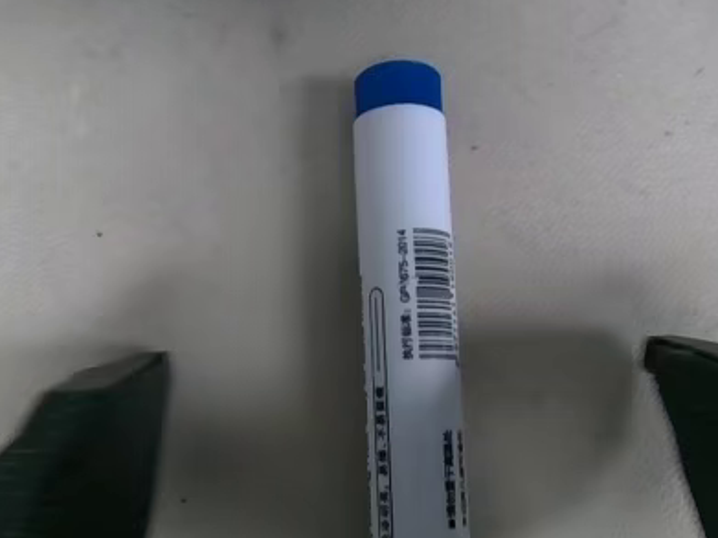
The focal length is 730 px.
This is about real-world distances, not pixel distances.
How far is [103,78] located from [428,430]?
8.1cm

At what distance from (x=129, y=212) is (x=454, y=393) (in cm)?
5.9

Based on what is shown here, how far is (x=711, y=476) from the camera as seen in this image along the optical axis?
8.6 centimetres

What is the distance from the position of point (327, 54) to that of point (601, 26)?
0.048 meters

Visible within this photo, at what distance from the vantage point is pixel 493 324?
111 mm

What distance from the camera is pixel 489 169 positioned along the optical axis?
11.9cm

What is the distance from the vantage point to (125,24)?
126mm

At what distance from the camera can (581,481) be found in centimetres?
10.5

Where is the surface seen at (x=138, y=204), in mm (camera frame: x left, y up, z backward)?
(36, 10, -117)

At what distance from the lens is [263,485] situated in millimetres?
104

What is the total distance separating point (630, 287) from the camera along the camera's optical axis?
0.114 m

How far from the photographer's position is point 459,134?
12.1 centimetres

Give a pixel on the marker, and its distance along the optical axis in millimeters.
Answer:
(408,381), 98 millimeters

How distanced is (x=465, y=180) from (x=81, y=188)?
6.3 cm

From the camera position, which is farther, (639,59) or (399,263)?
(639,59)

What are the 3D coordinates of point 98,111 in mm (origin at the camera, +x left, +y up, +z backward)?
(44, 27, -122)
